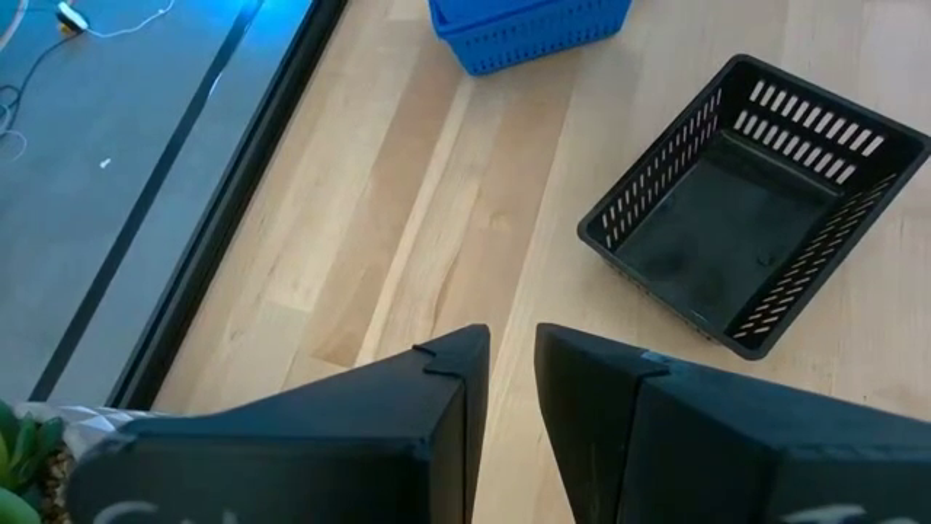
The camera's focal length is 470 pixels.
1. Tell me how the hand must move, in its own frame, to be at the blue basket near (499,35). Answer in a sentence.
In the end effector's own frame, reaching the blue basket near (499,35) takes a move of 11 mm to the right, 97 mm up and 286 mm forward.
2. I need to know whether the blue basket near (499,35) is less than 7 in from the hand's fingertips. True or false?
false
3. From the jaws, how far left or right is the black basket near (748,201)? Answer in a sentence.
To be in line with the black basket near (748,201), the fingertips should slide 168 mm to the right.
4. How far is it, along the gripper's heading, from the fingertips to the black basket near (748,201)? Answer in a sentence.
The black basket near (748,201) lies ahead of the gripper tips, along the gripper axis, by 201 mm.
